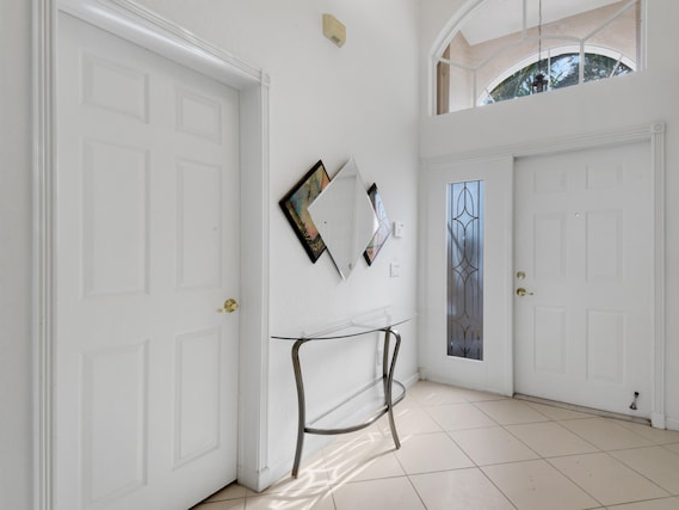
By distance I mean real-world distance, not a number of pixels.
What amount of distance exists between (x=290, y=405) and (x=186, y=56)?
1764 mm

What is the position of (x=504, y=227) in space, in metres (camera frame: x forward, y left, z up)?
(3.03, -1.36, 0.23)

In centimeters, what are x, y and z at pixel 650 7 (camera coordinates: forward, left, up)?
(245, -212, 168)

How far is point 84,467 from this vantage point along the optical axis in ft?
4.60

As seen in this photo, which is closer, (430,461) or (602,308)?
(430,461)

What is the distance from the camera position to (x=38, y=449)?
45.6 inches

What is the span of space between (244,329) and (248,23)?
4.88ft

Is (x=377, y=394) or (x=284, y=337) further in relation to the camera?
(x=377, y=394)

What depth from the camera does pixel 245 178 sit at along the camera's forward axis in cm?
192

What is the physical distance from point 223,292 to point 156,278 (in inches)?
13.4

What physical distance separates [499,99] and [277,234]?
2.38 metres

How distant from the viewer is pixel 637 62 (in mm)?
2591

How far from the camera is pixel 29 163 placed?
114 centimetres

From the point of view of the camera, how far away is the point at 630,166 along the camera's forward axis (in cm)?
258

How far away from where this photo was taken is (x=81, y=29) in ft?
4.46

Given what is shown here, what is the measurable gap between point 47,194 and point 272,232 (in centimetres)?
94

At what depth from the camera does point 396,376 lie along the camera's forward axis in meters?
3.12

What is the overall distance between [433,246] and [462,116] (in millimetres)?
1161

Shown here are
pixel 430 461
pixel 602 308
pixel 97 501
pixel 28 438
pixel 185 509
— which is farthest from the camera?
pixel 602 308

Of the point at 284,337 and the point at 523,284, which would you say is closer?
the point at 284,337

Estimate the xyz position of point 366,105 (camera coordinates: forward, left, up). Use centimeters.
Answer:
(272, -20, 109)

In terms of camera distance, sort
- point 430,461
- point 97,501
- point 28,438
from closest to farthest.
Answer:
1. point 28,438
2. point 97,501
3. point 430,461

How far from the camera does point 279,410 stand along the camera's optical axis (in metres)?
2.00
